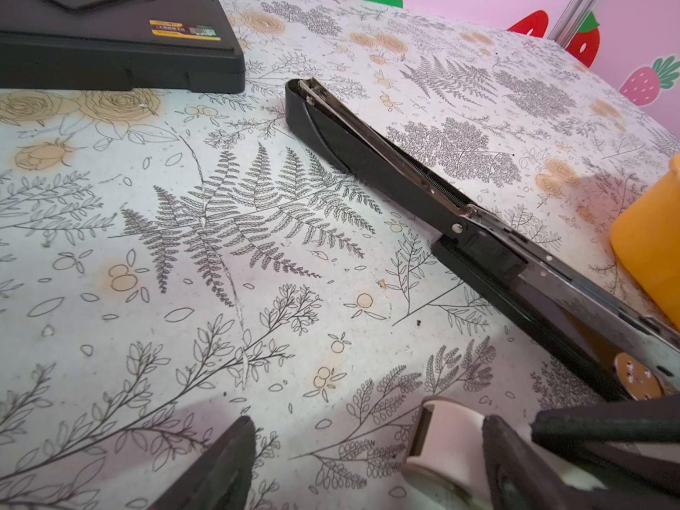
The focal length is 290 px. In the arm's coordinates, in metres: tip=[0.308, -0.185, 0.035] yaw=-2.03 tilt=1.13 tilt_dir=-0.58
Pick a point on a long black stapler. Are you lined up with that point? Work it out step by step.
Long black stapler: pixel (480, 243)
Spot straight below the gripper: (351, 446)
Error right in the image ≈ 0.067 m
Error up in the image ≈ 0.092 m
Image right, in the arm's axes = (cos(yaw), sin(yaw)) = (cos(-2.03), sin(-2.03)) = (-0.443, -0.896)
Image up, in the arm's axes = (-sin(yaw), cos(yaw)) = (0.896, -0.443)
Move = error right × image right + error up × image up = 0.067 × (-0.443, -0.896) + 0.092 × (0.896, -0.443) = (0.053, -0.101) m
Target = tip + move = (0.308, -0.185) + (0.053, -0.101) = (0.361, -0.286) m
Distance to move = √(0.053² + (-0.101)²) = 0.114 m
Lined up (within 0.02 m)? 0.114 ≥ 0.02, so no
